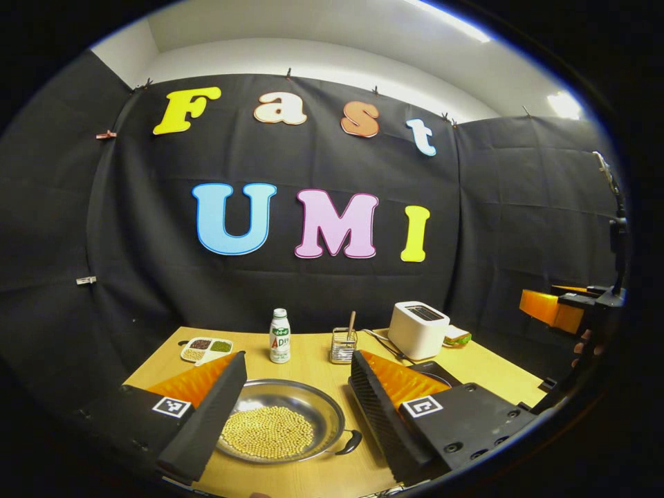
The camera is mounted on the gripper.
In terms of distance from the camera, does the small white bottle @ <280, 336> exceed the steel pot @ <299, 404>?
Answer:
Yes.
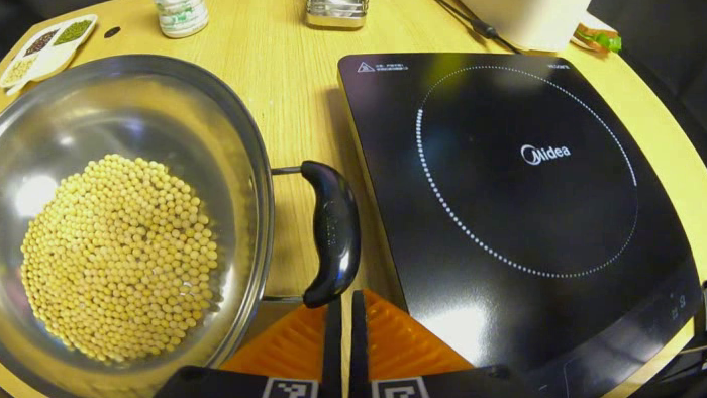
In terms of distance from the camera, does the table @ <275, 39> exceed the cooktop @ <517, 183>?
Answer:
Yes.
